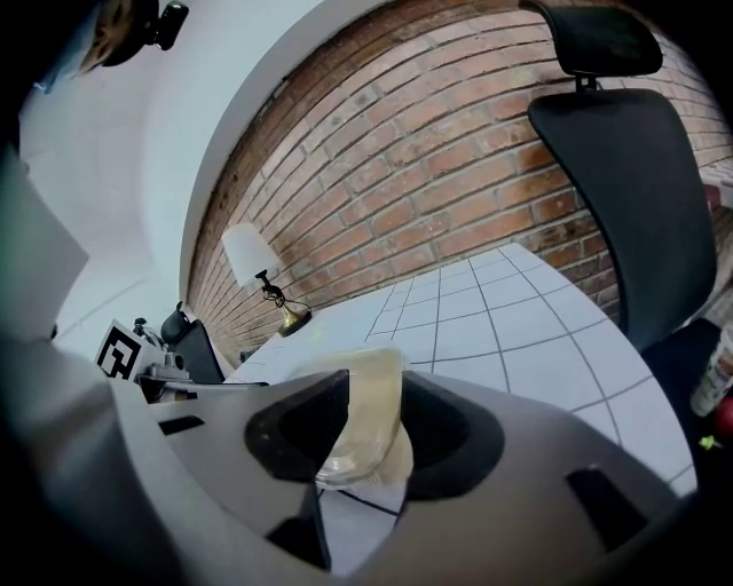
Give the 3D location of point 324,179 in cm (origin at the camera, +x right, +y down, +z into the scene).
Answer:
(-12.6, -29.6, 41.3)

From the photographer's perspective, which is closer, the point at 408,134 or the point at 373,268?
the point at 408,134

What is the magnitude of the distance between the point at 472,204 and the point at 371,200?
235 millimetres

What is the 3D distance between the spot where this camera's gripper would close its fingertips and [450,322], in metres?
0.153

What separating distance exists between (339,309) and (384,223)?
26.9 centimetres

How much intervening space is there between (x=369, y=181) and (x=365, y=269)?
23.6cm

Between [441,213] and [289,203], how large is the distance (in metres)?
0.447

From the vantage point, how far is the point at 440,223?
1.215 feet

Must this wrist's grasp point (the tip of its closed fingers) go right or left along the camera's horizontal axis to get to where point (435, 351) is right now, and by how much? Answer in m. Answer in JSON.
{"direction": "right", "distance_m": 0.079}

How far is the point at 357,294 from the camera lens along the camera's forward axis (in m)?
0.550

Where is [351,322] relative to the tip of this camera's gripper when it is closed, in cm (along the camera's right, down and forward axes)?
(-3.8, 2.1, 27.1)

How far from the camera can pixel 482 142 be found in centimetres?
25.7

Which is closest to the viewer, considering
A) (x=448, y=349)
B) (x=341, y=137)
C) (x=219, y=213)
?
(x=448, y=349)

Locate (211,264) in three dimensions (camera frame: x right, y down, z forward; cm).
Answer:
(-103.6, -15.4, 88.0)

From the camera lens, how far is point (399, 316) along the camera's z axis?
0.295 metres

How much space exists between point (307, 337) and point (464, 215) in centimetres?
48.1

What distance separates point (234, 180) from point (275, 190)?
26.6 centimetres

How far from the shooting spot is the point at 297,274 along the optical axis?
0.609m

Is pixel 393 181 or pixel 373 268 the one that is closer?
pixel 393 181

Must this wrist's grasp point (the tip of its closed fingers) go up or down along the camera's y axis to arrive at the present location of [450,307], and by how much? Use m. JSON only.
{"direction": "up", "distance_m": 0.026}

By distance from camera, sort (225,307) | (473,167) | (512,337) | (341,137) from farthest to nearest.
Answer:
(225,307) → (341,137) → (473,167) → (512,337)

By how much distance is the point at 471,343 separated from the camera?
0.164 m

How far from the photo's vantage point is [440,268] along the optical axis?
390 millimetres

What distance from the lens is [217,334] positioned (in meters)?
1.578

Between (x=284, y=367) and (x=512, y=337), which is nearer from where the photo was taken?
(x=512, y=337)

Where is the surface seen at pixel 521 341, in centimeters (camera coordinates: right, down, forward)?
(14.0, 5.0, 12.8)

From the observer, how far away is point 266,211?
1.740ft
